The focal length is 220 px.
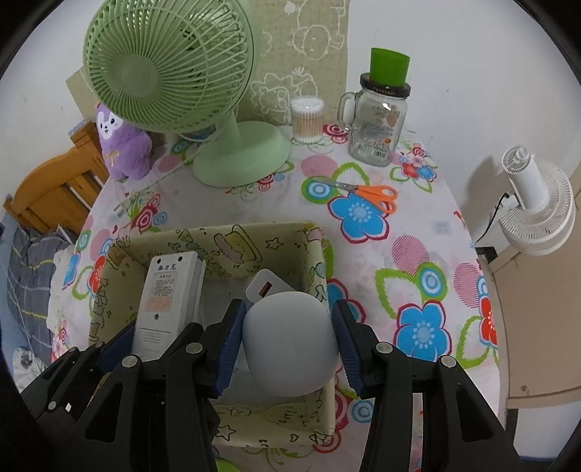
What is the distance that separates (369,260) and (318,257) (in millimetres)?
123

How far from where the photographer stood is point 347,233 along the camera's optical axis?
0.27 meters

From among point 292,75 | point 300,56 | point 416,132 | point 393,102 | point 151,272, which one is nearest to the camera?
point 151,272

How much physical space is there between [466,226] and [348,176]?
0.20 metres

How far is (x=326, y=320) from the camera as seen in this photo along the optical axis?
4.11 inches

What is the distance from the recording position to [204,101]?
0.17 m

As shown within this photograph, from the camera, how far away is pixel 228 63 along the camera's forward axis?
0.14m

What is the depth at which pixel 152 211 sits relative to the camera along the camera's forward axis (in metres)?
0.31

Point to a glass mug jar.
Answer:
(378, 123)

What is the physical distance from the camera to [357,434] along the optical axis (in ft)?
0.52

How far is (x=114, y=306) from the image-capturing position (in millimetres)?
158

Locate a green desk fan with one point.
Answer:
[171, 69]

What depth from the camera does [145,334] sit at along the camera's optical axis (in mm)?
120

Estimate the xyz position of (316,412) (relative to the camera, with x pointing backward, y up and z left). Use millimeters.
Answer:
(-110, -101, -17)

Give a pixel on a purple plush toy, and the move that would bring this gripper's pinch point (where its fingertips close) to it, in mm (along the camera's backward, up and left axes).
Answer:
[122,145], offset (-171, 230, 314)

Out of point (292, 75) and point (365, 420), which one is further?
point (292, 75)

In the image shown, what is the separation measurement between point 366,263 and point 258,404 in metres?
0.19

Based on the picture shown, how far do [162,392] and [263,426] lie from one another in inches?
3.11

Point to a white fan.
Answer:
[537,203]

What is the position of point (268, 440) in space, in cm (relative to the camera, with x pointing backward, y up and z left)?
(-9.3, -11.1, 1.2)

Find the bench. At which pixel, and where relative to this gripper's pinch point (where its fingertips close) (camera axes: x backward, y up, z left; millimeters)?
(429, 261), offset (-112, 20, -175)
